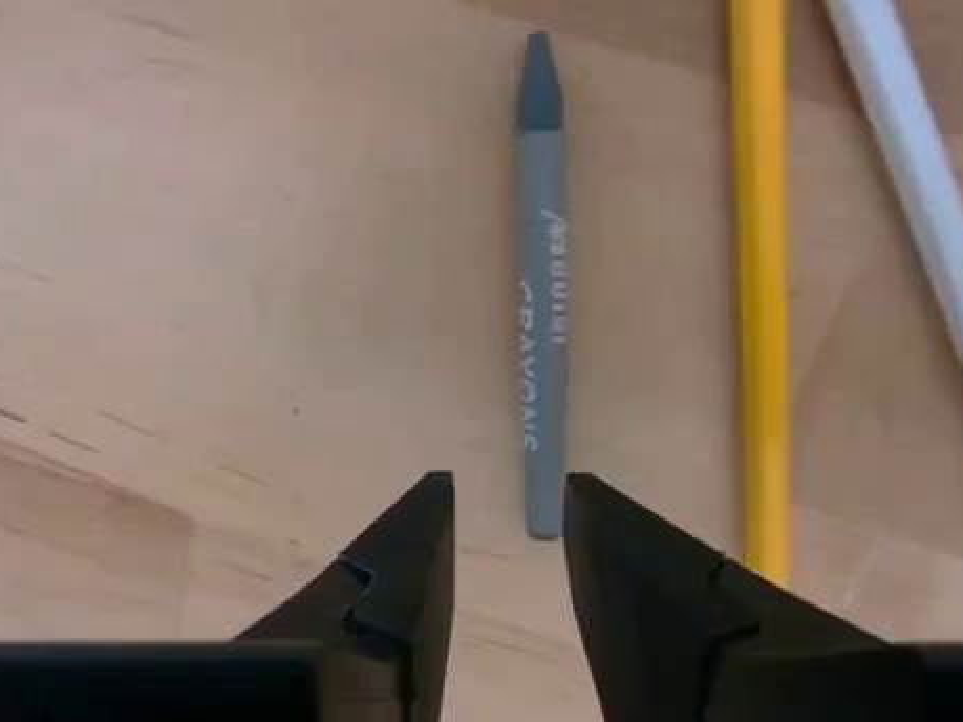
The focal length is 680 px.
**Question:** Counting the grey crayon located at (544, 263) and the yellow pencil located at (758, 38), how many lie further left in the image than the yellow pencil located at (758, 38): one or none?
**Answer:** One.

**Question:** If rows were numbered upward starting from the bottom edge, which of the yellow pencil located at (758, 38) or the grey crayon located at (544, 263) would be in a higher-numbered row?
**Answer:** The yellow pencil.

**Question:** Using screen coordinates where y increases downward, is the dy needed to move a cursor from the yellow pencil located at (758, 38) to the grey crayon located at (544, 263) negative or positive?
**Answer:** Positive.

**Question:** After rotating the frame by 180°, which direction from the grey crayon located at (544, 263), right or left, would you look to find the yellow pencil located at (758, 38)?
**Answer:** Left.

